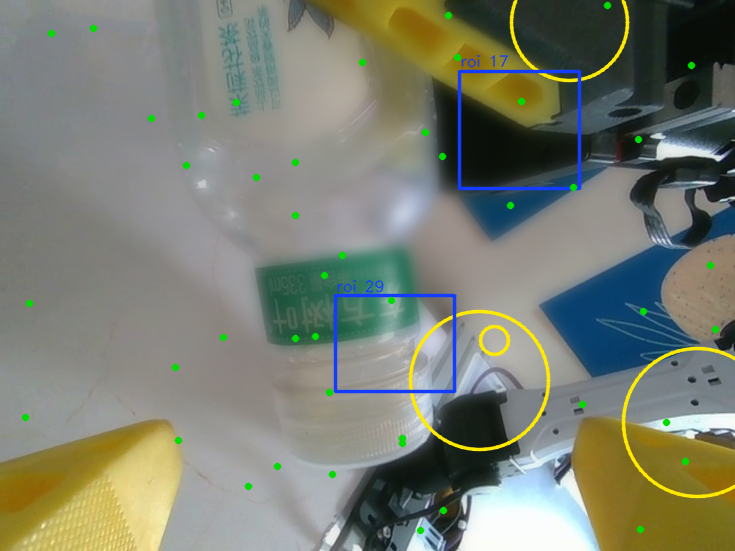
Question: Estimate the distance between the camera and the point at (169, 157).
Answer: Maybe 504 millimeters.

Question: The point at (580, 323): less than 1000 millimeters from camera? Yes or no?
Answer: yes

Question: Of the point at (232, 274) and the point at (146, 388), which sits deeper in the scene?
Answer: the point at (232, 274)

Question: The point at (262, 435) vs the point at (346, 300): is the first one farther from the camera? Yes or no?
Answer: yes

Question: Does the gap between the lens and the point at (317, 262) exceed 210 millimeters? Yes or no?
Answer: no

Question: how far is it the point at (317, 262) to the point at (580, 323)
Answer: Estimated: 686 millimeters.

